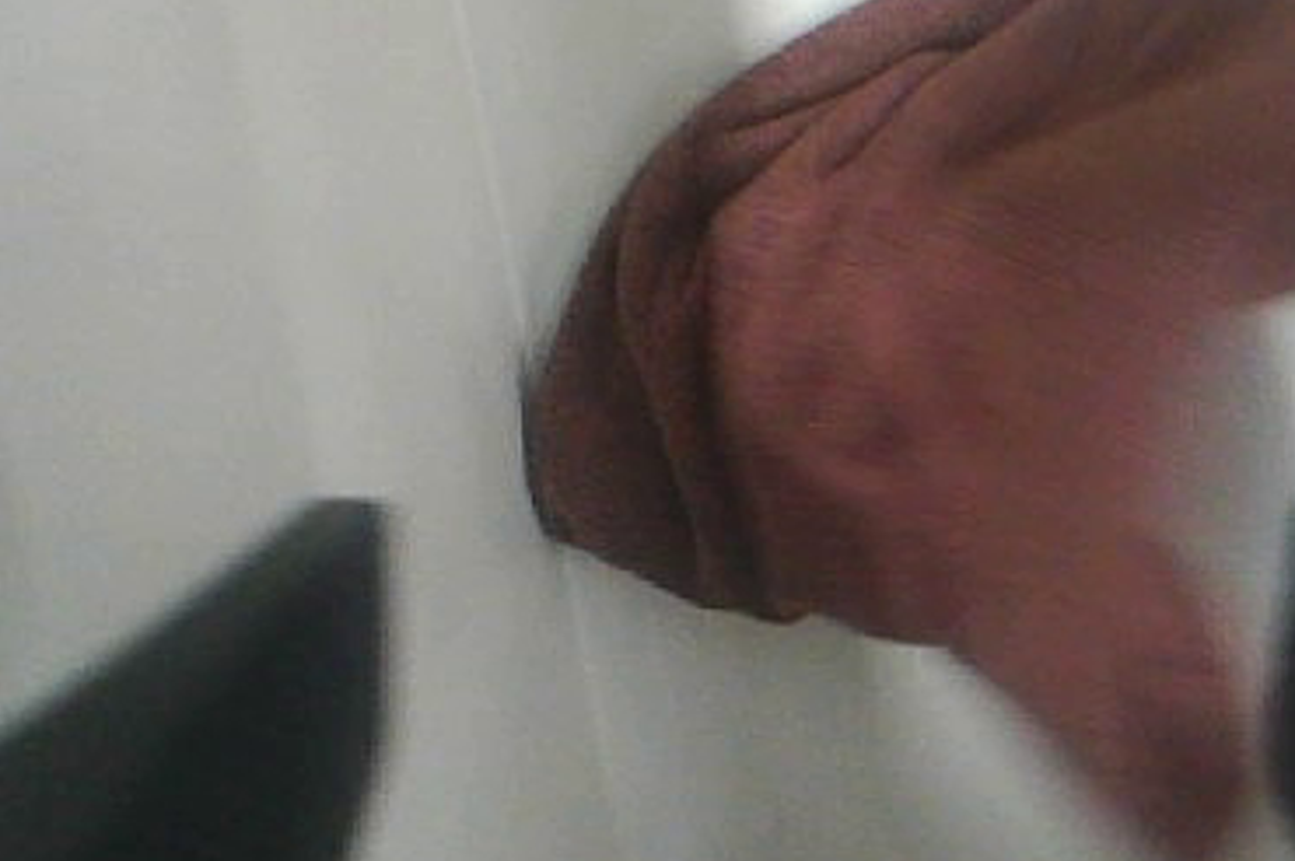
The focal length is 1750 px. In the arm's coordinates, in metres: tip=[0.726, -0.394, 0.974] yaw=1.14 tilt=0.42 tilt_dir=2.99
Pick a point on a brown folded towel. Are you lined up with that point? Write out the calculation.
Brown folded towel: at (908, 344)
Going straight down, the gripper lands at: (948, 393)
Offset right in the image: about -0.007 m
Offset up in the image: about 0.009 m
Image right, in the arm's axes = (cos(yaw), sin(yaw)) = (cos(1.14), sin(1.14)) = (0.418, 0.909)
Image up, in the arm's axes = (-sin(yaw), cos(yaw)) = (-0.909, 0.418)
Move = offset right * image right + offset up * image up = -0.007 * (0.418, 0.909) + 0.009 * (-0.909, 0.418) = (-0.011, -0.003) m
Goal = tip + move = (0.726, -0.394) + (-0.011, -0.003) = (0.715, -0.397) m
Distance to move = sqrt((-0.011)^2 + (-0.003)^2) = 0.011 m
Lined up (within 0.02 m)? 0.011 < 0.02, so yes
